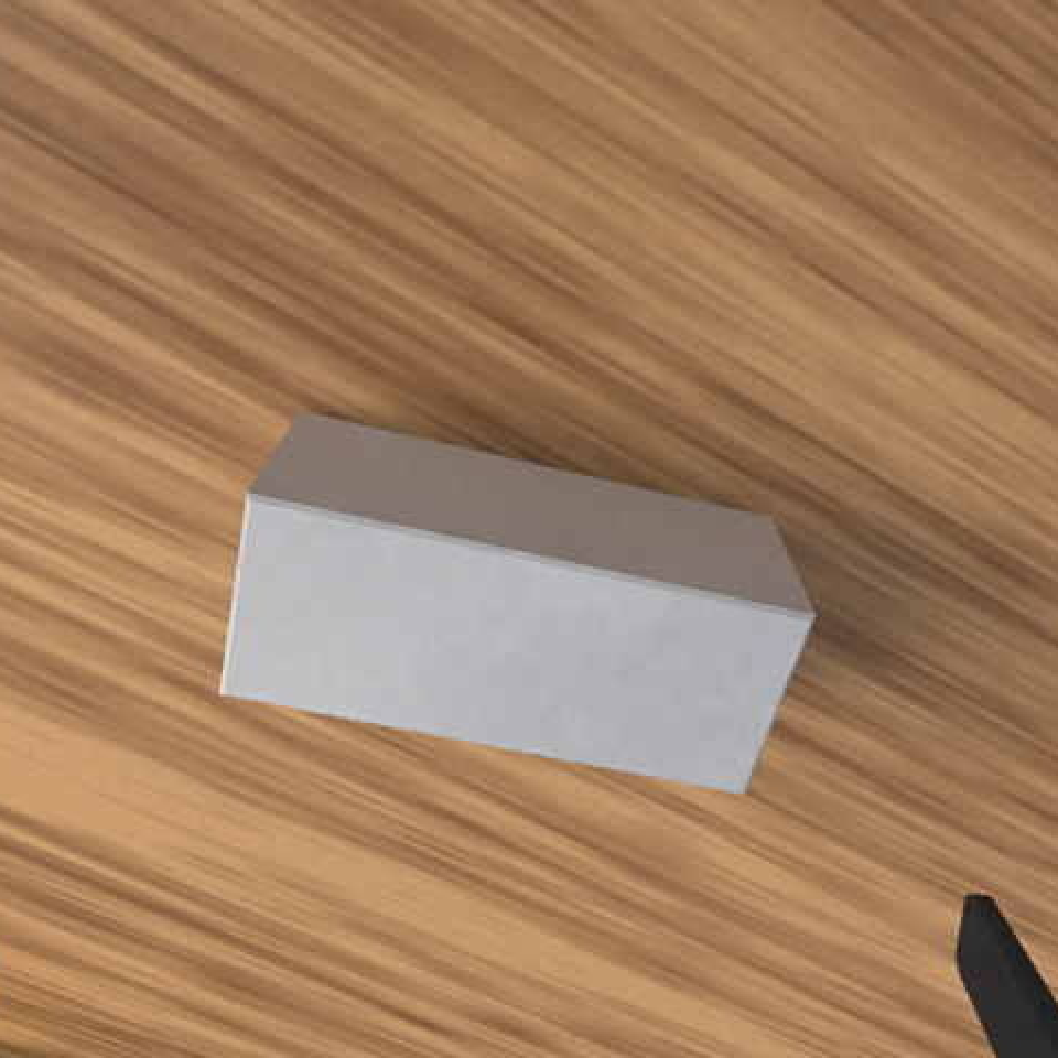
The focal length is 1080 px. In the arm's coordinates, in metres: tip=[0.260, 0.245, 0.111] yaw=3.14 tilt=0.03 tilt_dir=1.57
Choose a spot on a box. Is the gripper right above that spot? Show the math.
Box: pixel (512, 605)
Going straight down, the gripper lands at: (494, 687)
Error right in the picture ≈ 0.004 m
Error up in the picture ≈ 0.015 m
Picture right, in the arm's axes = (cos(yaw), sin(yaw)) = (cos(3.14), sin(3.14)) = (-1.000, 0.002)
Picture up, in the arm's axes = (-sin(yaw), cos(yaw)) = (-0.002, -1.000)
Move = error right × picture right + error up × picture up = 0.004 × (-1.000, 0.002) + 0.015 × (-0.002, -1.000) = (-0.004, -0.015) m
Goal = tip + move = (0.260, 0.245) + (-0.004, -0.015) = (0.256, 0.230) m
Distance to move = √((-0.004)² + (-0.015)²) = 0.016 m
Lined up (within 0.02 m)? 0.016 < 0.02, so yes
